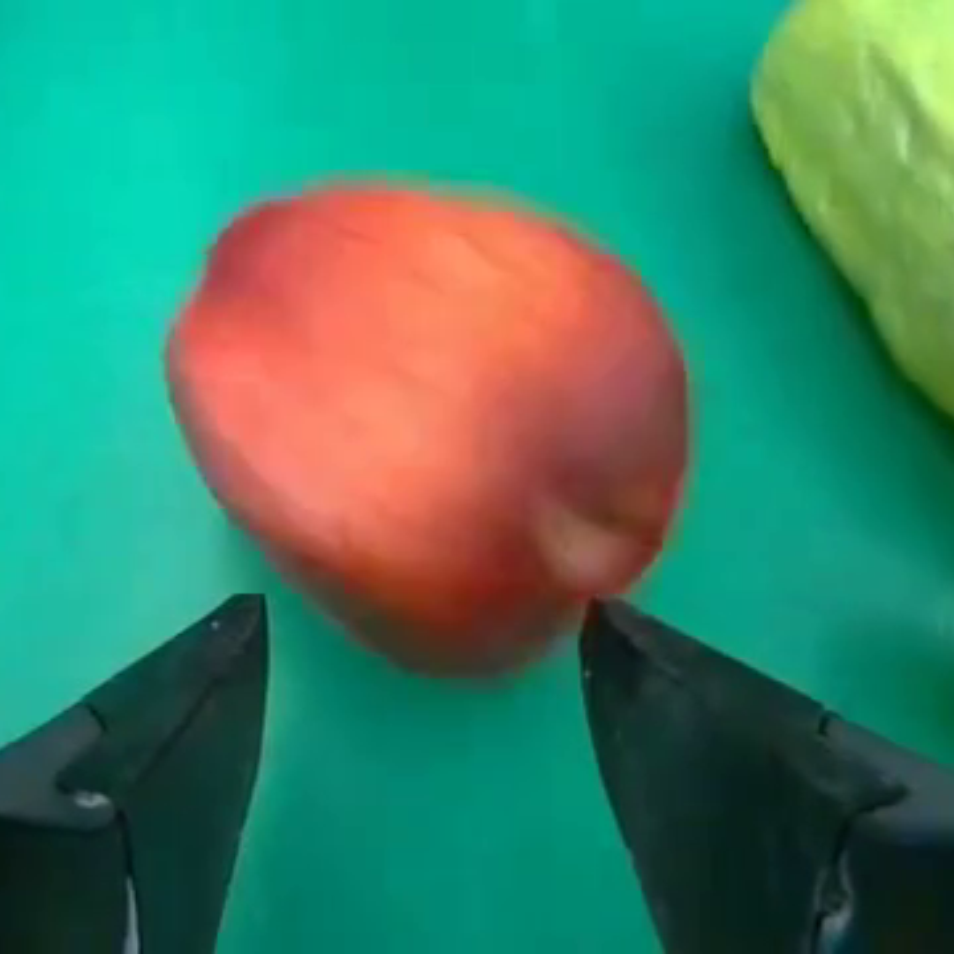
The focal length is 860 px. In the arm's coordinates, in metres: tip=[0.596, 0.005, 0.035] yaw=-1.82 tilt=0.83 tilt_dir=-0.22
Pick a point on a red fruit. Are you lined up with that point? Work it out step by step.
Red fruit: at (430, 369)
Going straight down, the gripper lands at: (431, 634)
Gap right in the picture ≈ 0.000 m
Gap up in the picture ≈ 0.030 m
Picture right, in the arm's axes = (cos(yaw), sin(yaw)) = (cos(-1.82), sin(-1.82)) = (-0.247, -0.969)
Picture up, in the arm's axes = (-sin(yaw), cos(yaw)) = (0.969, -0.247)
Move = gap right * picture right + gap up * picture up = 0.000 * (-0.247, -0.969) + 0.030 * (0.969, -0.247) = (0.029, -0.007) m
New position = tip + move = (0.596, 0.005) + (0.029, -0.007) = (0.625, -0.002) m
Distance to move = sqrt(0.029^2 + (-0.007)^2) = 0.030 m
Lined up (within 0.02 m)? 0.030 >= 0.02, so no
